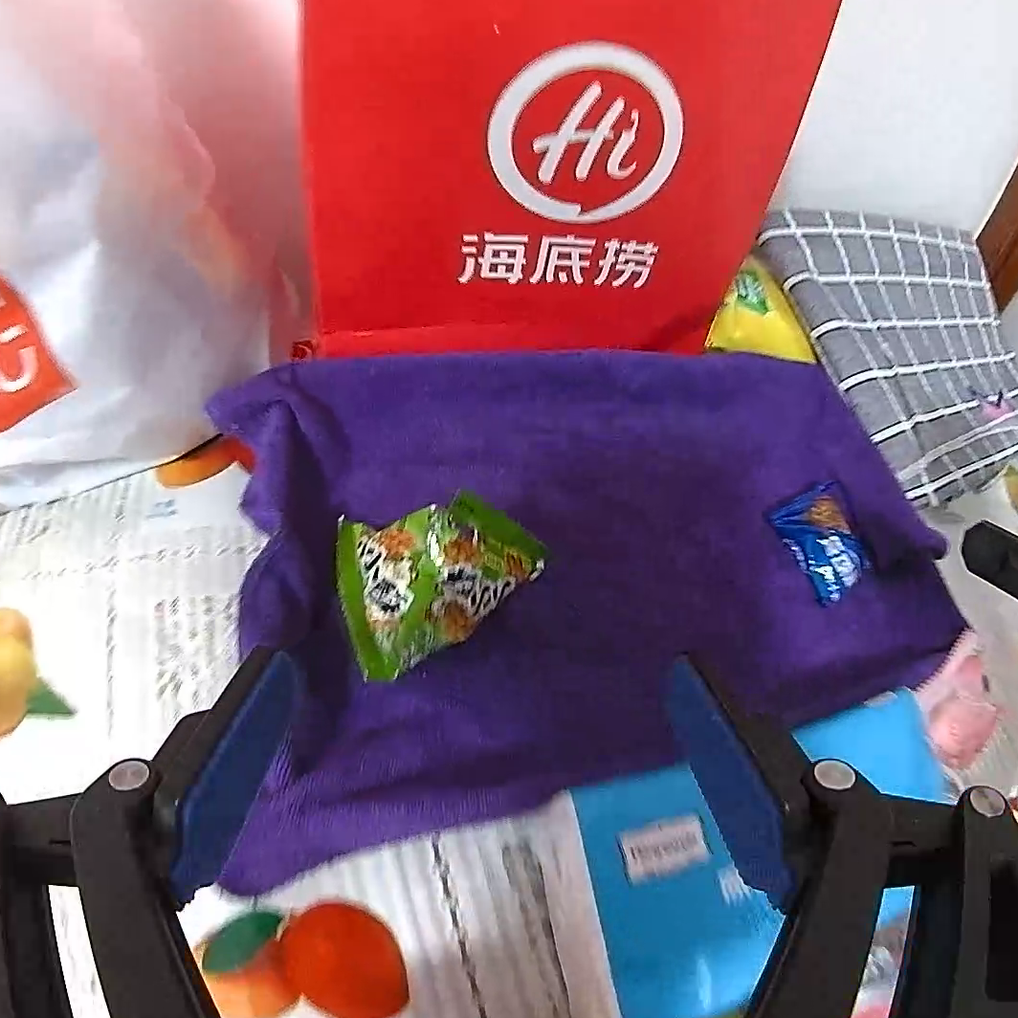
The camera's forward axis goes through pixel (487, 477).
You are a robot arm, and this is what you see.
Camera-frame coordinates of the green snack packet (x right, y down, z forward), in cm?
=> (-2.2, 2.9, 21.3)
